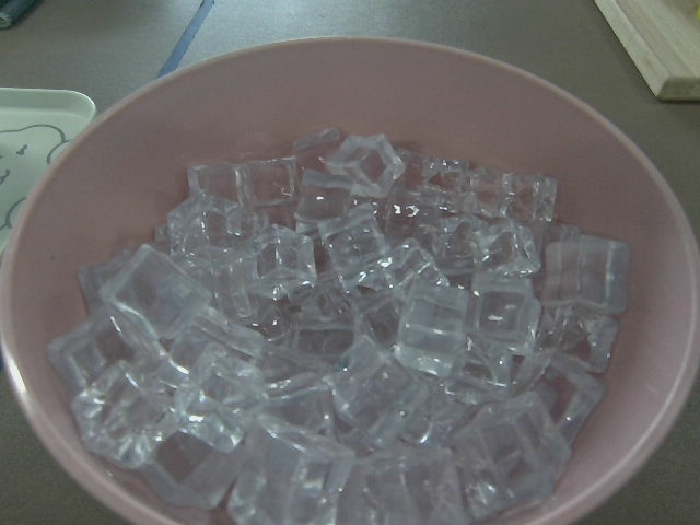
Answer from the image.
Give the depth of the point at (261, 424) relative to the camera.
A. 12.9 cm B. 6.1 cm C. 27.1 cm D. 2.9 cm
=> A
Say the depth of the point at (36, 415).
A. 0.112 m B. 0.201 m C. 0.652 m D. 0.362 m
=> A
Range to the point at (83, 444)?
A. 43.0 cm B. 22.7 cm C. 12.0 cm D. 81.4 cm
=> C
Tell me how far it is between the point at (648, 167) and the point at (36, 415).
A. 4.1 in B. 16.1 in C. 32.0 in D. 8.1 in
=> D
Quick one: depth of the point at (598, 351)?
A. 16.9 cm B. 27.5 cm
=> A
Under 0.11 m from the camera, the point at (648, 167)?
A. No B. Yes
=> A
